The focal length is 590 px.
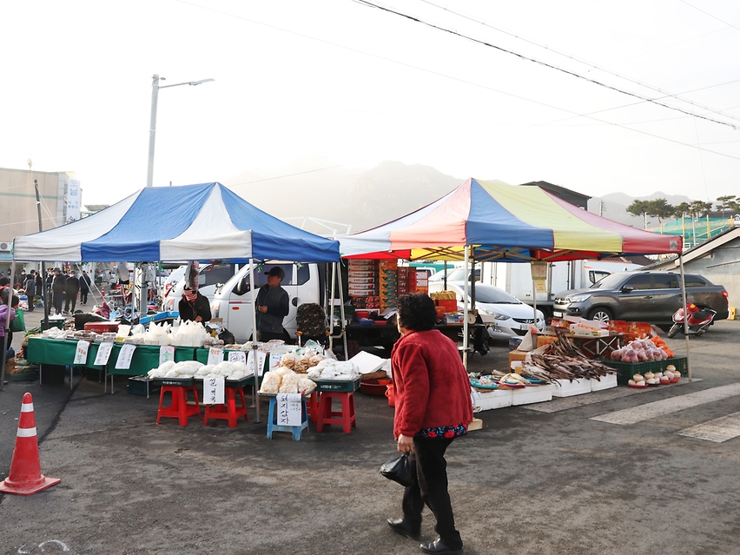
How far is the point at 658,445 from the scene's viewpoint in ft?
21.0

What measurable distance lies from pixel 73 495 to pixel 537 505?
3.70 metres

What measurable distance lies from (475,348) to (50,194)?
166 ft

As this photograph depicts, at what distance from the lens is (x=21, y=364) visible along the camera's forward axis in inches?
388

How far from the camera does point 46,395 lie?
8822 mm

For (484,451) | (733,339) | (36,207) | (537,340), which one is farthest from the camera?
(36,207)

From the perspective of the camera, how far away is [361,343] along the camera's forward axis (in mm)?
12156

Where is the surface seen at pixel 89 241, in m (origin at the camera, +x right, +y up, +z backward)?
(-4.06, 0.52, -8.54)

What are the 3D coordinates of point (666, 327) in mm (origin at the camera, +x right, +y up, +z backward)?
(9555, -1624, -19284)

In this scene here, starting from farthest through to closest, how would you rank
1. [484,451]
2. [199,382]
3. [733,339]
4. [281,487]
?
[733,339] → [199,382] → [484,451] → [281,487]

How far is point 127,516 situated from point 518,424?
4.66m

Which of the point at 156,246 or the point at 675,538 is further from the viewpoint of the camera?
the point at 156,246

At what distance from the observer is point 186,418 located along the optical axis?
23.3 ft

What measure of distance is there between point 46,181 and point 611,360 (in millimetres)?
54078

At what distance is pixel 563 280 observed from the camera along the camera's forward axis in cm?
2316

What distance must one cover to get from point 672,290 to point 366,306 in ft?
37.8

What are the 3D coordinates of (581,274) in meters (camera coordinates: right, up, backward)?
(8.51, 0.14, -24.03)

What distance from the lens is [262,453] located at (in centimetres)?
598

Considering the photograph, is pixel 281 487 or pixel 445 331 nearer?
pixel 281 487

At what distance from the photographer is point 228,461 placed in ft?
18.7

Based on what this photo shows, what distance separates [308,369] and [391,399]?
114 cm

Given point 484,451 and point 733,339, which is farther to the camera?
point 733,339

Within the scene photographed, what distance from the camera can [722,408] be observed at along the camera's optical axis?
27.1 ft
